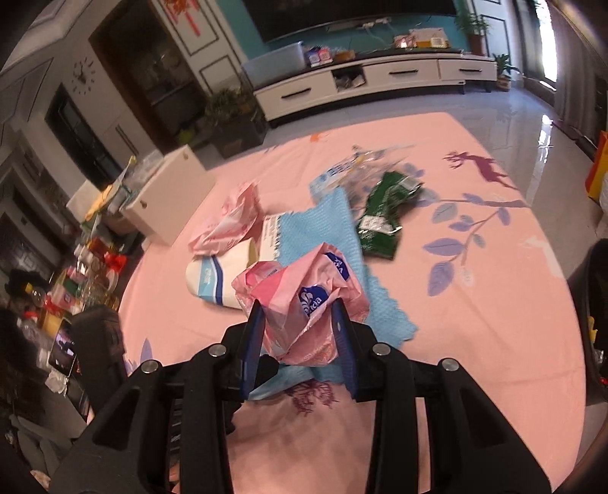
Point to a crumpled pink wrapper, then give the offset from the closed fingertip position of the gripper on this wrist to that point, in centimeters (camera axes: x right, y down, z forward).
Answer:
[304, 304], offset (0.0, -0.6, -1.0)

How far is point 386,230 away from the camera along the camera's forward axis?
23.3 cm

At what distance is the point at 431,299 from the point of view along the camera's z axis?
0.20 m

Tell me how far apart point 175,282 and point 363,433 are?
341 mm

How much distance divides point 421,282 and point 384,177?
0.14 meters

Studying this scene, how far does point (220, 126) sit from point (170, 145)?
128.1cm

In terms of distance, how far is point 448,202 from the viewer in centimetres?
25.3

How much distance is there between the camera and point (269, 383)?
0.596 feet

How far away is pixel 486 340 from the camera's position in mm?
148

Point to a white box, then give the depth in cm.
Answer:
[167,198], 39.7 cm

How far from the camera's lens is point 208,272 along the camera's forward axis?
0.27m

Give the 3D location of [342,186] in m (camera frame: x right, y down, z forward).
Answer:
(0.051, -0.075, 0.283)

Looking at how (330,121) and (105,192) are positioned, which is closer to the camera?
(105,192)

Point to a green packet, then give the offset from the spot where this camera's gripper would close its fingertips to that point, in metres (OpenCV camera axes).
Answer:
(387,217), offset (0.092, -0.069, 0.112)

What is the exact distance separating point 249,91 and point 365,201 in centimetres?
184.8

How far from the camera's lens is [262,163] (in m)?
0.48

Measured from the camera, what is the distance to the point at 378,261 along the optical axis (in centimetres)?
24.3

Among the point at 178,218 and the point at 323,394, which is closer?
the point at 323,394

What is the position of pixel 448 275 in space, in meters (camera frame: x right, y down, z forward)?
(0.149, 0.029, 0.202)

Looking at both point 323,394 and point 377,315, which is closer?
point 323,394
